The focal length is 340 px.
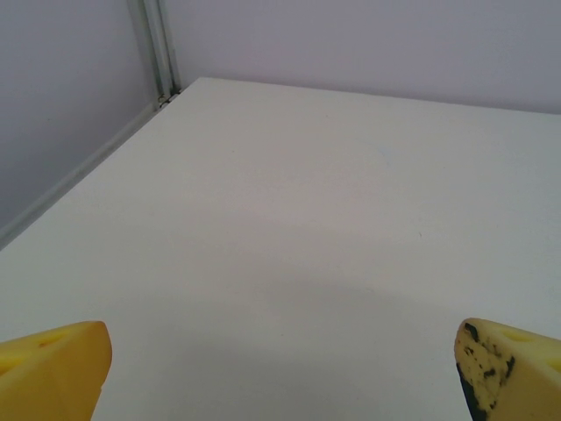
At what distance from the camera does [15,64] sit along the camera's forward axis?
0.324 m

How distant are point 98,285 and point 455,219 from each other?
0.845 ft

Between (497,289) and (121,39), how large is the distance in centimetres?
49.7

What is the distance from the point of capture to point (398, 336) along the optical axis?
0.191 meters

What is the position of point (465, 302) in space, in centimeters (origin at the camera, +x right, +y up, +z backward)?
(11.4, -5.5, -20.7)

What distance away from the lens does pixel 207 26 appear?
0.457 meters

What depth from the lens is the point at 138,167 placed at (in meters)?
0.316

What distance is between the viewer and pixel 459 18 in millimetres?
370

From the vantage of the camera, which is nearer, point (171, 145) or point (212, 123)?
point (171, 145)

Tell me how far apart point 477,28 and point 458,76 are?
5.4 cm

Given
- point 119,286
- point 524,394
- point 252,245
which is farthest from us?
point 252,245

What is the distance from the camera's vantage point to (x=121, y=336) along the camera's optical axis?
0.632 ft

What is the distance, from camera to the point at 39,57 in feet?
1.134

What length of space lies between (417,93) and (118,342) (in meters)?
0.427

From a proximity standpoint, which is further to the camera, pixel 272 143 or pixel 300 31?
pixel 300 31

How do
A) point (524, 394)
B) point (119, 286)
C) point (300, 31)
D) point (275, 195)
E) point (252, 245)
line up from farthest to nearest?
1. point (300, 31)
2. point (275, 195)
3. point (252, 245)
4. point (119, 286)
5. point (524, 394)

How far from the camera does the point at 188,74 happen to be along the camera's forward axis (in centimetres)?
51.6

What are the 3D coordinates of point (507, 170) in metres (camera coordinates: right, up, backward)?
(0.209, 0.036, -0.308)

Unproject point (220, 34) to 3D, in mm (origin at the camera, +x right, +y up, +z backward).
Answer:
(-77, 236, -459)

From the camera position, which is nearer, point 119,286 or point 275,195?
point 119,286

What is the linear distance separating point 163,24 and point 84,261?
38.8 cm

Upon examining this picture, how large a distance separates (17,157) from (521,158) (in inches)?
19.17

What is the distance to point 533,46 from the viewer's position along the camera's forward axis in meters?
0.368
